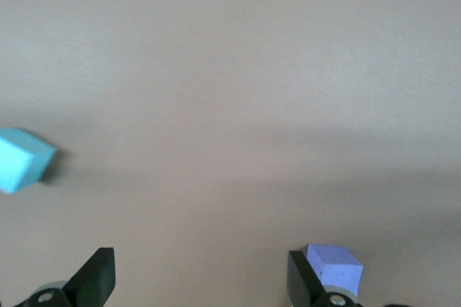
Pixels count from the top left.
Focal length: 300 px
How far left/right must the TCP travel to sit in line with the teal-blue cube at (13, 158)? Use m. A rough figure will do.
Should be 0.24 m to the left.

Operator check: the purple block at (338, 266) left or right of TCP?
From what I can see, right.

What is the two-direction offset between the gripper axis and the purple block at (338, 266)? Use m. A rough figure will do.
It's 0.18 m to the right and 0.12 m down.

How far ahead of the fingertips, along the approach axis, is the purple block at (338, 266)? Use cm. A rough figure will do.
Approximately 25 cm.

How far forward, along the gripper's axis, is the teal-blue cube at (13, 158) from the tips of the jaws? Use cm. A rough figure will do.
The teal-blue cube at (13, 158) is 20 cm ahead.

